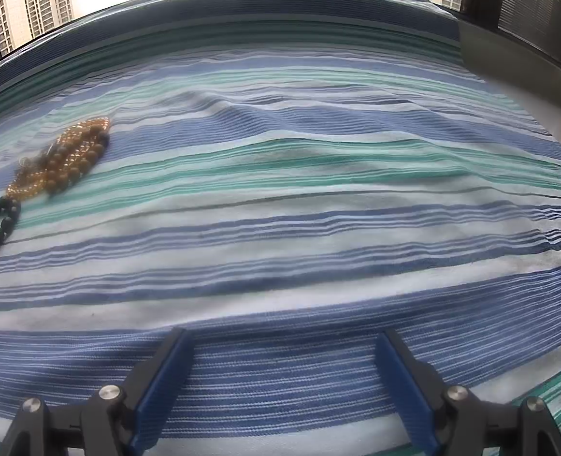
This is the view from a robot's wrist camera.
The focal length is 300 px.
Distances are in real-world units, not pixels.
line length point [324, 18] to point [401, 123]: 35.1 cm.
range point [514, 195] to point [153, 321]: 26.9 cm.
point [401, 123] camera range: 25.2 cm.
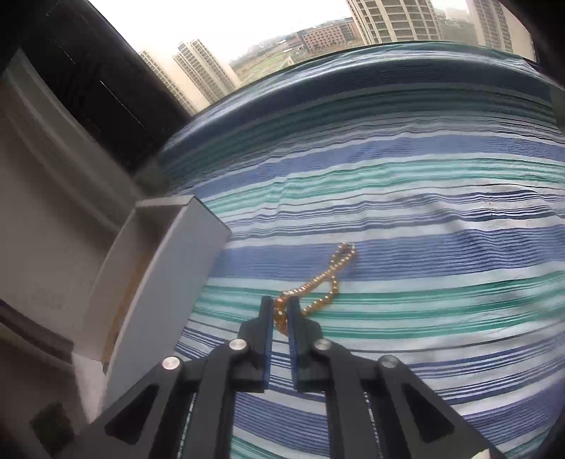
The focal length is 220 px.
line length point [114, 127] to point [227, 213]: 83.0 cm.
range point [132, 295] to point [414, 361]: 58.4 cm.
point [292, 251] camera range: 30.4 cm.
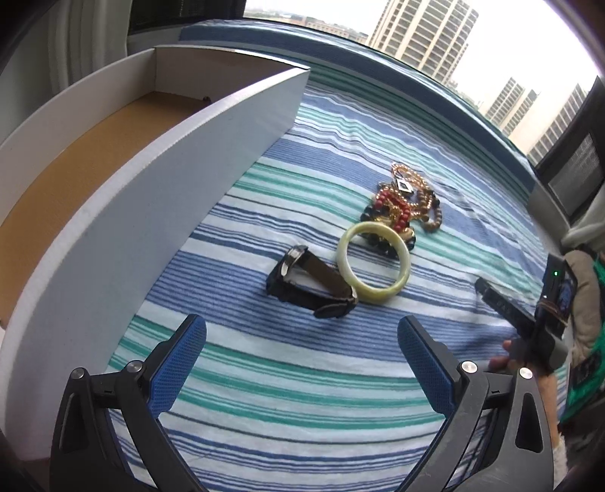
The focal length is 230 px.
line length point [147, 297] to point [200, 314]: 4.7 cm.
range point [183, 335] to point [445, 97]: 70.5 cm.
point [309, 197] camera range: 24.8 cm.
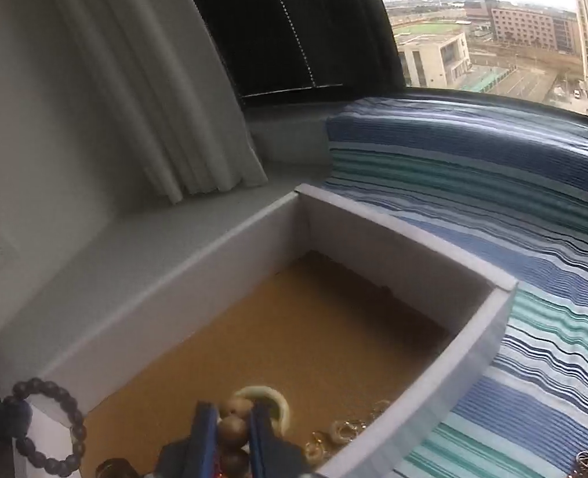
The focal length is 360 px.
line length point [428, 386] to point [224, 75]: 62.1 cm.
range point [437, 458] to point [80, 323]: 61.9 cm.
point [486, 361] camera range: 29.7 cm.
